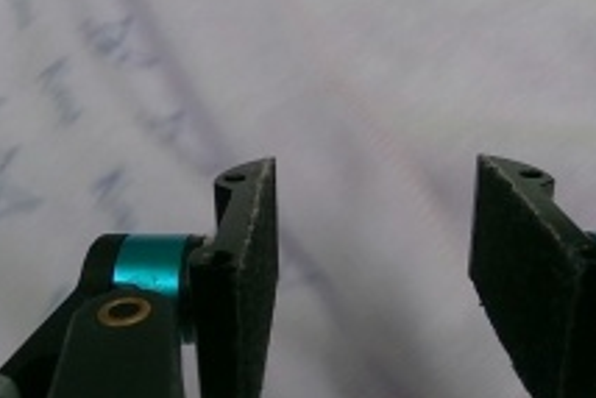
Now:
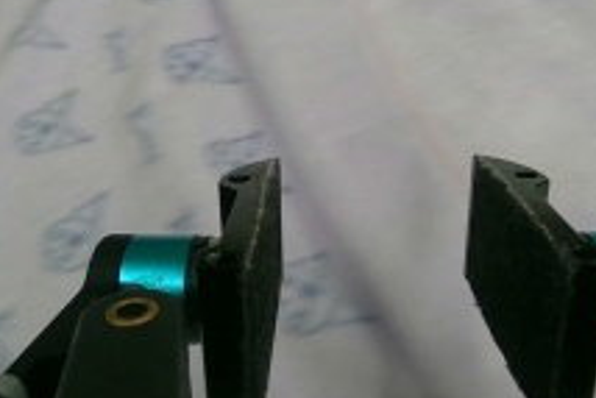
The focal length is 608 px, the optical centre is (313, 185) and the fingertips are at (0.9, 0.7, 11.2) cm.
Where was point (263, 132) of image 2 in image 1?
[183, 102]
